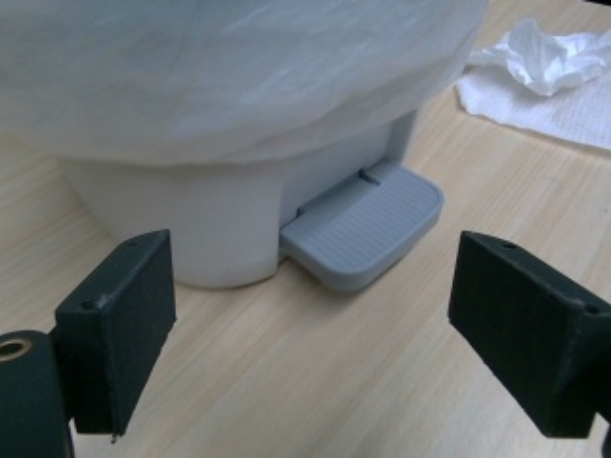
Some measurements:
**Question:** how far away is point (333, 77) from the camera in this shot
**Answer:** about 0.106 metres

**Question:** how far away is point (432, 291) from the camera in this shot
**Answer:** about 0.188 metres

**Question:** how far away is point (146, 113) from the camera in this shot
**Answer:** about 0.099 metres

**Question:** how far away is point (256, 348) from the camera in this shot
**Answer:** about 0.167 metres

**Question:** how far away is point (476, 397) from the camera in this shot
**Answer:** about 0.155 metres

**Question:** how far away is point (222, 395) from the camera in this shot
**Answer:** about 0.153 metres

